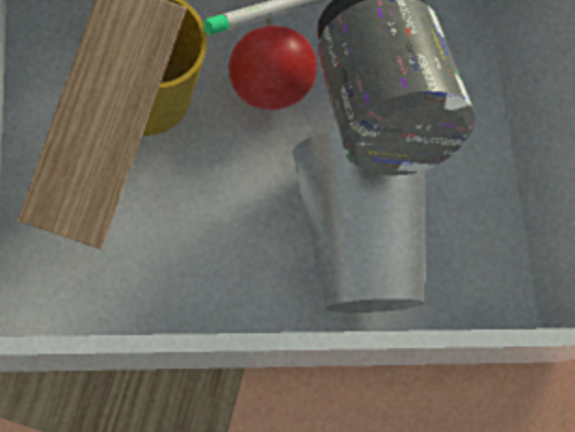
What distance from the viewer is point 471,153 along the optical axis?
26.74 inches

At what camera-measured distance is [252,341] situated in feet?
1.602

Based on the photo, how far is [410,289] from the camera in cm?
56.3

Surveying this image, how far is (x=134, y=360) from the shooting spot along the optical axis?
518 millimetres

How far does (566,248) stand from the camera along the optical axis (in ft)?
2.033

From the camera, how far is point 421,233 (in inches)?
22.82

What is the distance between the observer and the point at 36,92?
2.019ft
